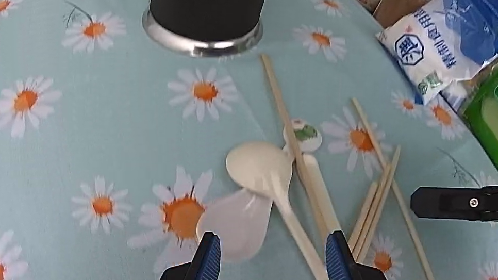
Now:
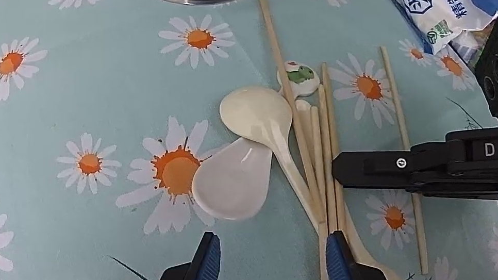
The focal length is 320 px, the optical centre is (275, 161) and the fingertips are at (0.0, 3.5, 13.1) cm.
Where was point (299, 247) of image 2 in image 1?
out of view
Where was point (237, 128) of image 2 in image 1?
[242, 180]
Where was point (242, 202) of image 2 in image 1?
[243, 246]
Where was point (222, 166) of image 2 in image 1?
[225, 213]
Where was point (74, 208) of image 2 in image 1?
[87, 245]
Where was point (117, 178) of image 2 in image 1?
[129, 220]
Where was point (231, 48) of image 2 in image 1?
[234, 102]
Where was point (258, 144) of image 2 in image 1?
[260, 194]
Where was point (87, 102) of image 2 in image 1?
[101, 147]
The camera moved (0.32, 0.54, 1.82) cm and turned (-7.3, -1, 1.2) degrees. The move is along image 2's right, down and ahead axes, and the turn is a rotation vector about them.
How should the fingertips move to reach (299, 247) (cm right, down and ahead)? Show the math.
Match in image 1: out of view, so can't triangulate
Depth ~ 17.0 cm
Right of the camera = (x - centre x) * depth / focal length = (299 - 275) * 17.0 / 320 = 1.3 cm
Down from the camera = (y - centre y) * depth / focal length = (247 - 161) * 17.0 / 320 = 4.6 cm
Offset = (right, down, depth) - fingertips = (1.3, 4.6, 17.0) - (0.0, 3.5, 13.1) = (1.3, 1.1, 3.9) cm
Between the fingers? no
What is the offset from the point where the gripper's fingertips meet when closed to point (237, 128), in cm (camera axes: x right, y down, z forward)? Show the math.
Match in image 1: (242, 180)
Lens distortion: small
Without the rotation = (242, 180) rotated by (7.3, 1, -1.2) degrees = (248, 140)
Parallax in y = 140 - 128 = 12 px
Pixels from centre = 140 - 161 = -21 px
Depth = (focal length * move down - pixels from centre * move ahead) / parallax = (320 * 0.54 - (-21) * 1.82) / 12 = (172.8 - (-38.22)) / 12 = 211.02 / 12 = 17.6 cm
Right of the camera = (x - centre x) * depth / focal length = (237 - 275) * 17.6 / 320 = -2.1 cm
Down from the camera = (y - centre y) * depth / focal length = (128 - 161) * 17.6 / 320 = -1.8 cm
Offset = (right, down, depth) - fingertips = (-2.1, -1.8, 17.6) - (0.0, 3.5, 13.1) = (-2.1, -5.3, 4.5) cm
Between the fingers? no
